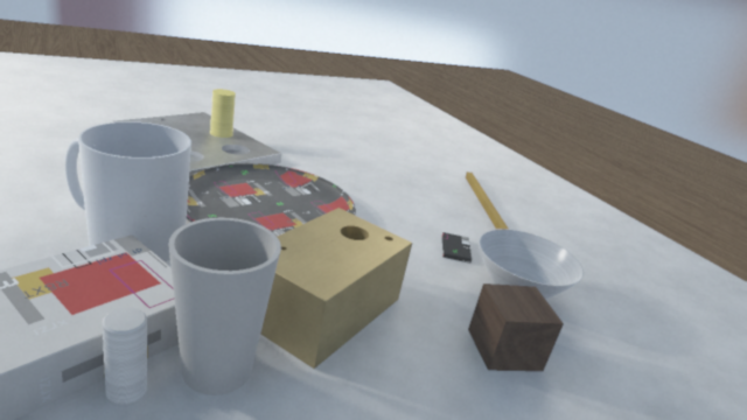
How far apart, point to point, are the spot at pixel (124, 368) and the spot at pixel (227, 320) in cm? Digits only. 6.8
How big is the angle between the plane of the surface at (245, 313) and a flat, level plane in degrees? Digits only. 84
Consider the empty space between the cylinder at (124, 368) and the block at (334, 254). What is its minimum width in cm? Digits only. 8.8
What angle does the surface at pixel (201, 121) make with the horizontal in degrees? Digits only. 0
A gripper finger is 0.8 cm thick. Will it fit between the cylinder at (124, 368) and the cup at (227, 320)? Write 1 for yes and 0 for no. 1
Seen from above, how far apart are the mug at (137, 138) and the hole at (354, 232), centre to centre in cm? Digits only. 19.8
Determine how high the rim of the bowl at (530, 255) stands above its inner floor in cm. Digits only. 4.3
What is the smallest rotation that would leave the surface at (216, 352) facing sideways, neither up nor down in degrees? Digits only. 6
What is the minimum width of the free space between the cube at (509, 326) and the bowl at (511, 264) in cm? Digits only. 1.7
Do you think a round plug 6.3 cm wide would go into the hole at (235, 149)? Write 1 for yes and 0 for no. 0
